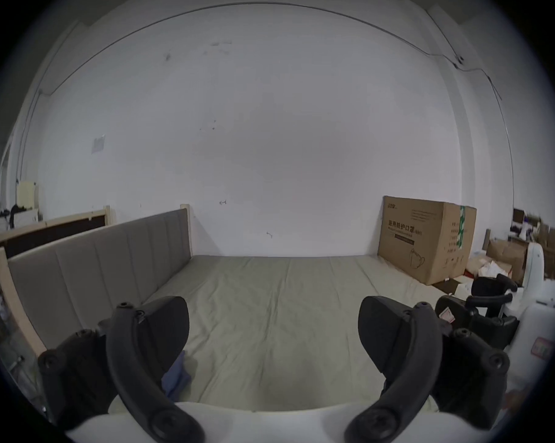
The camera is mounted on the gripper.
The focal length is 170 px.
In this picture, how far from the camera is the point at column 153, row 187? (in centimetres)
Roughly 111.8 centimetres from the viewpoint.
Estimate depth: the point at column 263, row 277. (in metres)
Close to 0.927 metres.
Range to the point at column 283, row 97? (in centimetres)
I'd say 106.9 centimetres.
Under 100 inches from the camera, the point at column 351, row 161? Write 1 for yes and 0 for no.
1
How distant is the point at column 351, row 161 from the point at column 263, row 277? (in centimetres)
Around 101.9 centimetres, point to point.
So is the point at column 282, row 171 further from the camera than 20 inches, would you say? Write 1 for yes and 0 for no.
1
